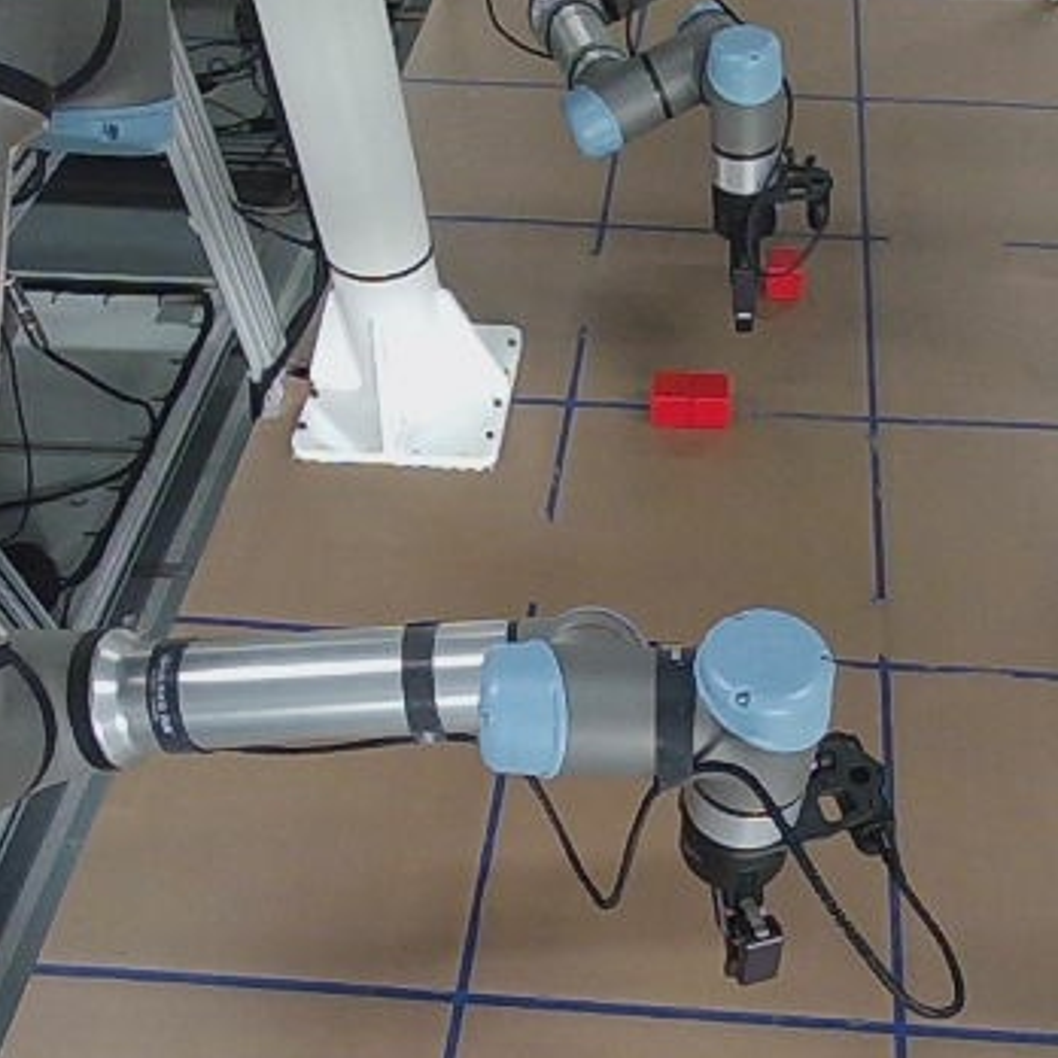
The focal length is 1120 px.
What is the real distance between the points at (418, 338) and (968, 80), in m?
1.21
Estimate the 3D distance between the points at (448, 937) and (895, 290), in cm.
112.5
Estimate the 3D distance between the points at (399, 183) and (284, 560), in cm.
44.2
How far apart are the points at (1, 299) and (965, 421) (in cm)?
116.1
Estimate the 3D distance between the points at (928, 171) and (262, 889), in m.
1.49
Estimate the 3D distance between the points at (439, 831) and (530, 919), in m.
0.13
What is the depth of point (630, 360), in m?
1.54
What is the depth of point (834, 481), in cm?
140.3
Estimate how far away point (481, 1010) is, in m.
1.02
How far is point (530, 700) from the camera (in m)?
0.60
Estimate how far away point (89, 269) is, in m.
3.05
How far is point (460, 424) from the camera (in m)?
1.44
